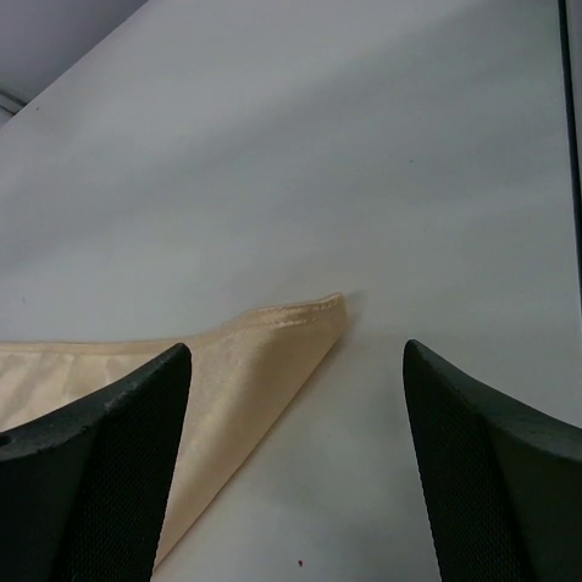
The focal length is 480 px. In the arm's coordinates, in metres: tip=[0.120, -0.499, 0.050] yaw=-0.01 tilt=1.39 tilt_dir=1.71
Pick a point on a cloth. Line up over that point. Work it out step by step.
Cloth: pixel (254, 364)
Spot straight below the gripper: (361, 380)
Offset right in the image ≈ -0.028 m
Offset up in the image ≈ 0.006 m
Image right, in the arm's axes = (cos(yaw), sin(yaw)) = (cos(-0.01), sin(-0.01)) = (1.000, -0.010)
Image up, in the arm's axes = (-sin(yaw), cos(yaw)) = (0.010, 1.000)
Move = offset right * image right + offset up * image up = -0.028 * (1.000, -0.010) + 0.006 * (0.010, 1.000) = (-0.028, 0.006) m
Goal = tip + move = (0.120, -0.499) + (-0.028, 0.006) = (0.092, -0.493) m
Length of the move = sqrt((-0.028)^2 + 0.006^2) = 0.029 m
Lined up before moving (within 0.02 m)? 0.029 >= 0.02, so no
